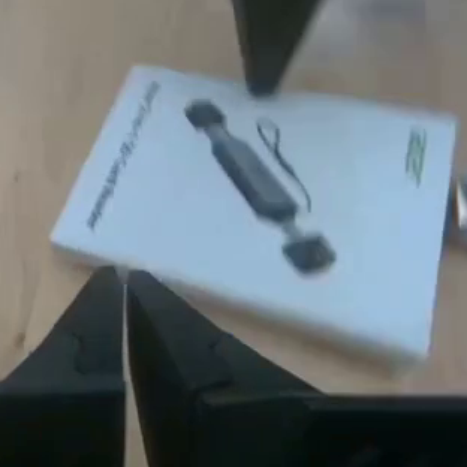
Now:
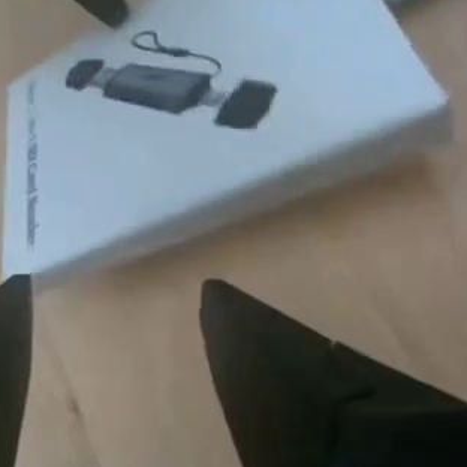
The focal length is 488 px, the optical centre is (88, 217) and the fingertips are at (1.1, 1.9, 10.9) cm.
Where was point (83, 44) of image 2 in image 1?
[217, 86]
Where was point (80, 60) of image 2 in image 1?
[206, 100]
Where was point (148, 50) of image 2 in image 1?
[266, 144]
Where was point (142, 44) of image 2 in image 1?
[265, 134]
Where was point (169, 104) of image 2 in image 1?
[257, 203]
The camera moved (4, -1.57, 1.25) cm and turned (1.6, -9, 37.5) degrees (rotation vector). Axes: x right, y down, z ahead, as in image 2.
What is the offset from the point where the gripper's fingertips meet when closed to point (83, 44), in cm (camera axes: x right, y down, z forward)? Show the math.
Match in image 1: (217, 86)
Lens distortion: small
Without the rotation = (217, 86) rotated by (-1.6, 9, -37.5) degrees = (188, 17)
Parallax in x = 188 - 83 = 105 px
Pixels from centre = 188 - 88 = 100 px
Depth = (focal length × move right - pixels from centre × move ahead) / parallax = (488 × 4 - 100 × 1.25) / 105 = (1952 - 125) / 105 = 1827 / 105 = 17.4 cm
Right of the camera = (x - centre x) × depth / focal length = (83 - 88) × 17.4 / 488 = -0.2 cm
Down from the camera = (y - centre y) × depth / focal length = (44 - 217) × 17.4 / 488 = -6.2 cm
From the fingertips = (right, down, depth) - fingertips = (-0.2, -6.2, 17.4) - (1.1, 1.9, 10.9) = (-1.3, -8.1, 6.5) cm
Between the fingers? no
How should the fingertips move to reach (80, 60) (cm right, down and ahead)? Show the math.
Match in image 1: (206, 100)
Lens distortion: small
Without the rotation = (206, 100) rotated by (-1.6, 9, -37.5) degrees = (188, 36)
Parallax in x = 188 - 80 = 108 px
Pixels from centre = 188 - 88 = 100 px
Depth = (focal length × move right - pixels from centre × move ahead) / parallax = (488 × 4 - 100 × 1.25) / 108 = (1952 - 125) / 108 = 1827 / 108 = 16.9 cm
Right of the camera = (x - centre x) × depth / focal length = (80 - 88) × 16.9 / 488 = -0.3 cm
Down from the camera = (y - centre y) × depth / focal length = (60 - 217) × 16.9 / 488 = -5.4 cm
From the fingertips = (right, down, depth) - fingertips = (-0.3, -5.4, 16.9) - (1.1, 1.9, 10.9) = (-1.4, -7.3, 6.0) cm
Between the fingers? no
